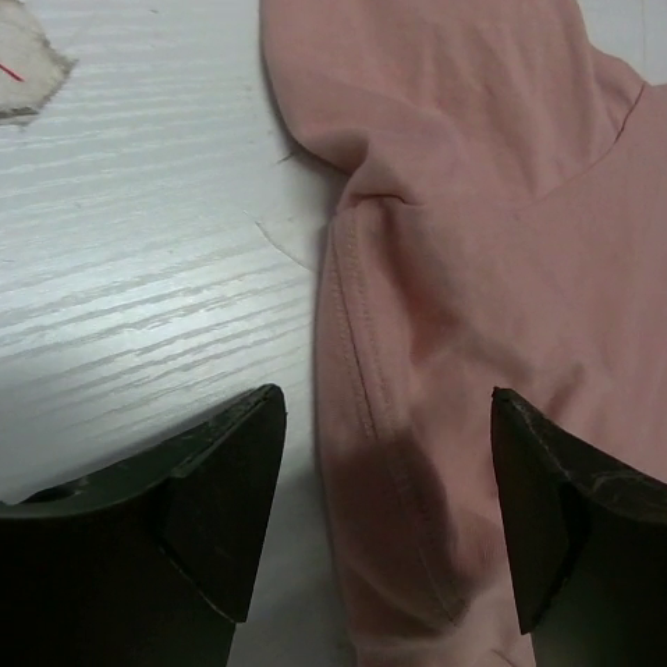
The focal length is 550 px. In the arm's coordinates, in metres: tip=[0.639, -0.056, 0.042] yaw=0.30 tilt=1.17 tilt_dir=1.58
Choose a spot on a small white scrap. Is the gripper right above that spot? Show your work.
Small white scrap: at (17, 71)
Where the gripper would land: (380, 399)
Error right in the picture ≈ -0.092 m
Error up in the picture ≈ 0.074 m
Picture right, in the arm's axes = (cos(yaw), sin(yaw)) = (cos(0.30), sin(0.30)) = (0.955, 0.296)
Picture up, in the arm's axes = (-sin(yaw), cos(yaw)) = (-0.296, 0.955)
Move = error right · picture right + error up · picture up = -0.092 · (0.955, 0.296) + 0.074 · (-0.296, 0.955) = (-0.110, 0.043) m
New position = tip + move = (0.639, -0.056) + (-0.110, 0.043) = (0.529, -0.013) m
Length of the move = √((-0.110)² + 0.043²) = 0.118 m
Lined up (within 0.02 m)? 0.118 ≥ 0.02, so no
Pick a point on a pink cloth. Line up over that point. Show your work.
Pink cloth: at (579, 236)
Where the gripper would land: (380, 399)
Error right in the picture ≈ 0.104 m
Error up in the picture ≈ 0.076 m
Picture right, in the arm's axes = (cos(yaw), sin(yaw)) = (cos(0.30), sin(0.30)) = (0.955, 0.296)
Picture up, in the arm's axes = (-sin(yaw), cos(yaw)) = (-0.296, 0.955)
Move = error right · picture right + error up · picture up = 0.104 · (0.955, 0.296) + 0.076 · (-0.296, 0.955) = (0.077, 0.103) m
New position = tip + move = (0.639, -0.056) + (0.077, 0.103) = (0.716, 0.047) m
Length of the move = √(0.077² + 0.103²) = 0.129 m
Already lined up (within 0.02 m)? 0.129 ≥ 0.02, so no
